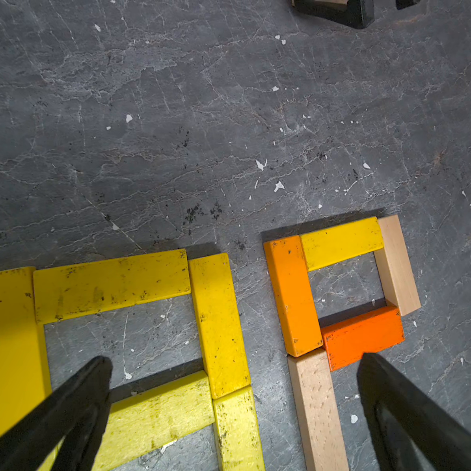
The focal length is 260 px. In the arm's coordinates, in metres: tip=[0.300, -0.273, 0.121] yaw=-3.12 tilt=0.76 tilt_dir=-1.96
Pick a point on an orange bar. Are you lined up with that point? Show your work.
Orange bar: pixel (288, 273)
Spot straight below the gripper: (183, 331)
Gap right in the picture ~ 0.080 m
Gap up in the picture ~ 0.039 m
Picture right, in the arm's axes = (cos(yaw), sin(yaw)) = (cos(-3.12), sin(-3.12)) = (-1.000, -0.022)
Picture up, in the arm's axes = (-sin(yaw), cos(yaw)) = (0.022, -1.000)
Move = gap right * picture right + gap up * picture up = 0.080 * (-1.000, -0.022) + 0.039 * (0.022, -1.000) = (-0.079, -0.041) m
Goal = tip + move = (0.300, -0.273) + (-0.079, -0.041) = (0.221, -0.314) m
Distance to move = sqrt((-0.079)**2 + (-0.041)**2) = 0.089 m
Lined up (within 0.02 m)? 0.089 >= 0.02, so no
